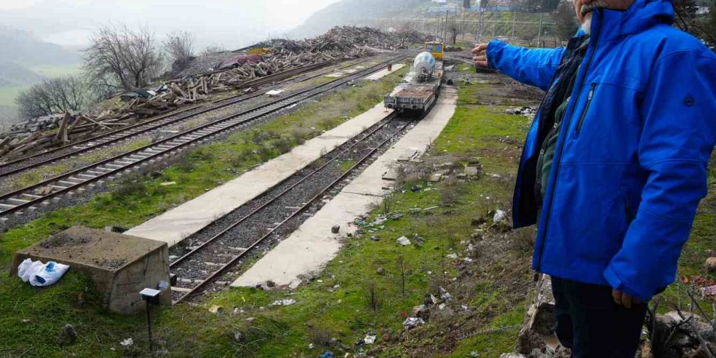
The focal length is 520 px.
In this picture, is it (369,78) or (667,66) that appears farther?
(369,78)

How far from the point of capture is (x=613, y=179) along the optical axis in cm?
223

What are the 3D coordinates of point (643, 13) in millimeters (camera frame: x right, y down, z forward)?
(1215, -704, 2259)

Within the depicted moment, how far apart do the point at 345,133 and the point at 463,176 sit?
6.69 m

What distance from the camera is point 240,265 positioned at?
9128 mm

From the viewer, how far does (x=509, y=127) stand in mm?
21229

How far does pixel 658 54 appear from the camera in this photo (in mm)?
2139

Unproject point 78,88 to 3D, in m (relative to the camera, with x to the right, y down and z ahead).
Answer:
(-22.95, -7.43, 42.12)

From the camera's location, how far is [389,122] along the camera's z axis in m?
22.2

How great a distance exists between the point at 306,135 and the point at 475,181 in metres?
7.23

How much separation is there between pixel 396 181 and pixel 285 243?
4.92 metres

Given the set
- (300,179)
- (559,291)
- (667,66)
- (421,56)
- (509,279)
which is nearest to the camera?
(667,66)

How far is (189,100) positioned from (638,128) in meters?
23.1

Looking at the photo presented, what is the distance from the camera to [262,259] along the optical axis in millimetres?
9287

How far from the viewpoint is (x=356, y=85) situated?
1198 inches

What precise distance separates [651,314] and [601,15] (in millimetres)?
2186

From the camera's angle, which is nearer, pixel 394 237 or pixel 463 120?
pixel 394 237

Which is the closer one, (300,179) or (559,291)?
(559,291)

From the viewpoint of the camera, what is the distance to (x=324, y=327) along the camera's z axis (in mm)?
6867

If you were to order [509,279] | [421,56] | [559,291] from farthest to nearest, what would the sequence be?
[421,56] → [509,279] → [559,291]

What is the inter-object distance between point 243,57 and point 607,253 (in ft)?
117

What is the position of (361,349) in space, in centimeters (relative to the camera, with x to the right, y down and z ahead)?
(4, 212, 655)

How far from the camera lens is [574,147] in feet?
7.59
